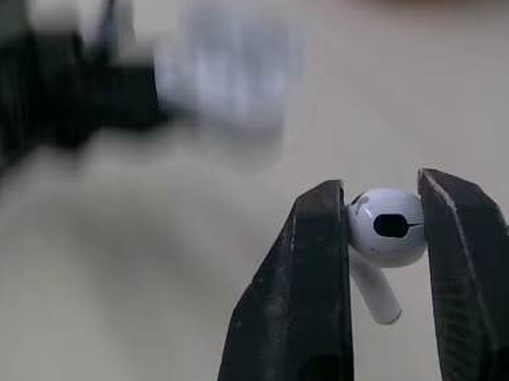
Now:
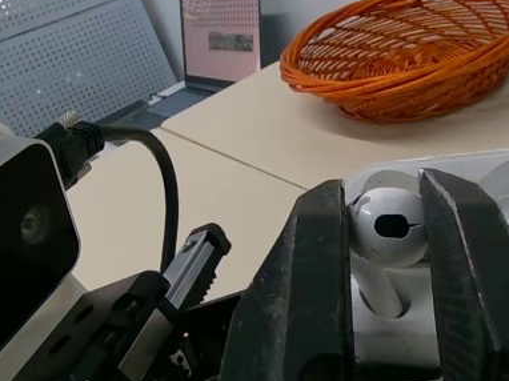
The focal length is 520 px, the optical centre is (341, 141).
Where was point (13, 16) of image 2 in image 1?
out of view
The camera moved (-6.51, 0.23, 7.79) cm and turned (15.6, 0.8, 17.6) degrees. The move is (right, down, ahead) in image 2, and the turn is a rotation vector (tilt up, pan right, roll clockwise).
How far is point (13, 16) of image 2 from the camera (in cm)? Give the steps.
Match in image 1: out of view, so can't triangulate
Depth by eye: about 125.4 cm
